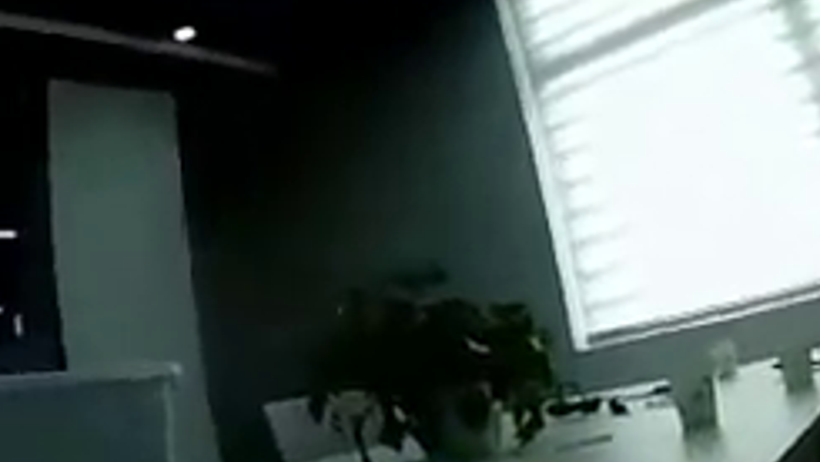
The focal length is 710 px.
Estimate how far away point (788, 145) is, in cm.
217.4
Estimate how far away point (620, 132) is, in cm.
263.1
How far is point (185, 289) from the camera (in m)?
3.295
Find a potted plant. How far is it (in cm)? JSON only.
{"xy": [440, 373], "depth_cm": 114.9}
